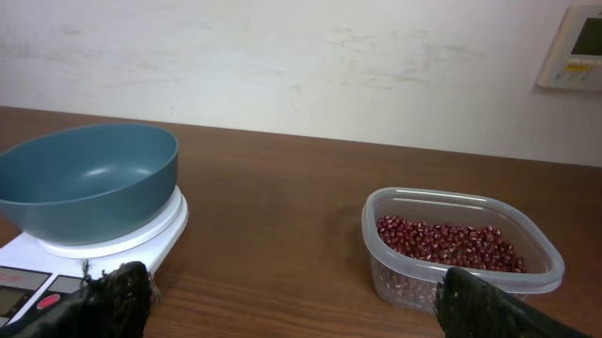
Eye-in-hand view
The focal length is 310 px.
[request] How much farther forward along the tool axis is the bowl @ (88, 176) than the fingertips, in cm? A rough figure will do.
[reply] 25
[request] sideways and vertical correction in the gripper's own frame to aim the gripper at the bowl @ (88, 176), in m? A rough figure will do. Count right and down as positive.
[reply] (-0.25, 0.09)
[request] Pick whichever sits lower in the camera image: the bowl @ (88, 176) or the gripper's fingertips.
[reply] the gripper's fingertips
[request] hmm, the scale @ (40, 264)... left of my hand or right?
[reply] left
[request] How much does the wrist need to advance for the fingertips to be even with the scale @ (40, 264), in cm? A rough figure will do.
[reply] 15
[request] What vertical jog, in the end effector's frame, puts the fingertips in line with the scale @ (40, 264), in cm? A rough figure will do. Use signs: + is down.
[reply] 13
